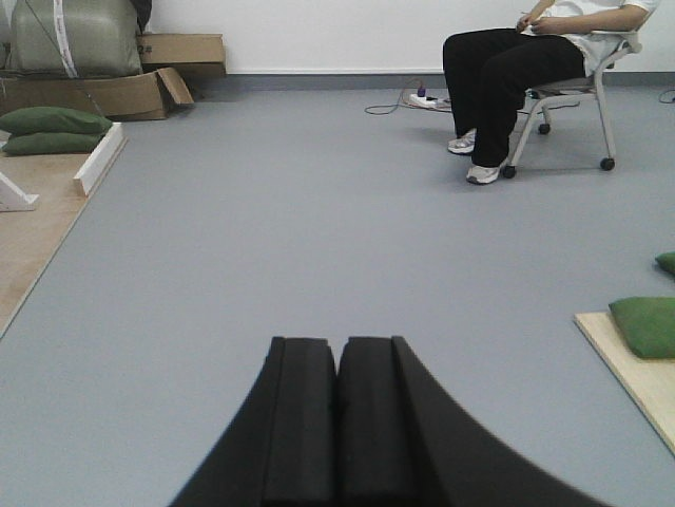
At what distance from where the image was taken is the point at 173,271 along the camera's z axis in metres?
1.70

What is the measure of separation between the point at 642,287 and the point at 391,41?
2.30 m

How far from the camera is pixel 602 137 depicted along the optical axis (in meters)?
2.80

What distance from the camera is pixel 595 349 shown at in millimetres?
1423

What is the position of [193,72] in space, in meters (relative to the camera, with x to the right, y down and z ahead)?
(-0.853, -0.968, 3.112)

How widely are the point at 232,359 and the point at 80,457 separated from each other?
0.40 meters

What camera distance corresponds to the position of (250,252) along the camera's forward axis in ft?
5.92

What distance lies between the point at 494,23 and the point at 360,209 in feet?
6.59

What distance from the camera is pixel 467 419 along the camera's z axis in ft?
0.34

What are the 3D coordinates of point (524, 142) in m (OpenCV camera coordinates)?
(0.818, -0.407, 2.289)

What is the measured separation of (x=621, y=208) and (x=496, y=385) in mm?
1217

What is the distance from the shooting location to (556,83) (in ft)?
7.23

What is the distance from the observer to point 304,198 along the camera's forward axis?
2.17 m

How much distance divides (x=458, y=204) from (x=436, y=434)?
2.10 m

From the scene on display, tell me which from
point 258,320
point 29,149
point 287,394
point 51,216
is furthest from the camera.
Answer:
point 29,149

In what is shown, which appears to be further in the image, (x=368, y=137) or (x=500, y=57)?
(x=368, y=137)

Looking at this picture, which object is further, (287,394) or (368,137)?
(368,137)

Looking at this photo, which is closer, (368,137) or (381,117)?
(368,137)

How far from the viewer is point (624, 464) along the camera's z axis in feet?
3.69

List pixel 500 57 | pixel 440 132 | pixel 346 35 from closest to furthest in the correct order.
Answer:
pixel 500 57
pixel 440 132
pixel 346 35

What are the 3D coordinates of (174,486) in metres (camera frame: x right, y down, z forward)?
(-0.329, 0.508, 1.061)

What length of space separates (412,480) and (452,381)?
129.1 cm

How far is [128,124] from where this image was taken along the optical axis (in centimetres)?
287.9
